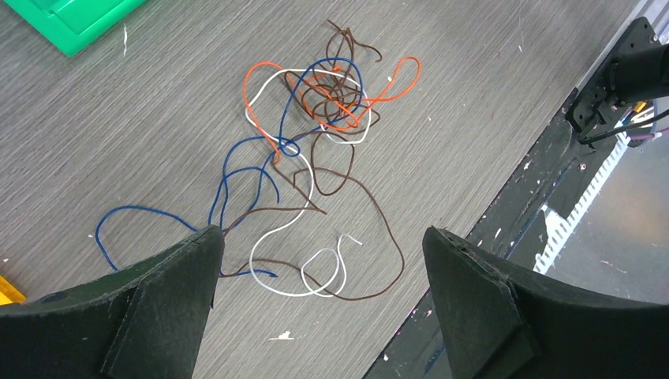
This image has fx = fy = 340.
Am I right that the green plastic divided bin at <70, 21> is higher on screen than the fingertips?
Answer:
Yes.
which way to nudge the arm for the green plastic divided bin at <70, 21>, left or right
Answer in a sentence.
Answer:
Compared with the jaws, the green plastic divided bin at <70, 21> is off to the left.
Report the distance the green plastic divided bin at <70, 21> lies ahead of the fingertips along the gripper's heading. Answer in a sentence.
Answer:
Along where the gripper points, the separation between its tips and the green plastic divided bin at <70, 21> is 15.3 centimeters.
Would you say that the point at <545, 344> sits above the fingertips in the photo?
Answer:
No.
